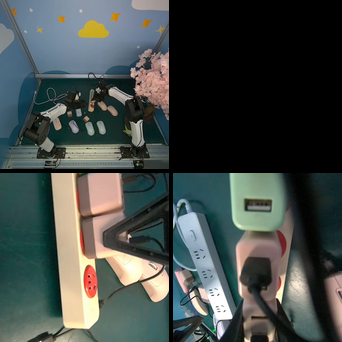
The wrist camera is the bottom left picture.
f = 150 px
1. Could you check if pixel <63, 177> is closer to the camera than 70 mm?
No
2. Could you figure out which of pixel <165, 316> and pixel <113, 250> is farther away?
Pixel <165, 316>
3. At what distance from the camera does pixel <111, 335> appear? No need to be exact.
Around 247 mm
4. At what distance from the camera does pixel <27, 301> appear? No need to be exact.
Around 168 mm
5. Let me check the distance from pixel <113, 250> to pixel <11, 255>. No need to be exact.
Around 106 mm
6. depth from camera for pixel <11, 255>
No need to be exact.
Around 162 mm
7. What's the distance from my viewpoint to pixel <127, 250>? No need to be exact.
Around 146 mm
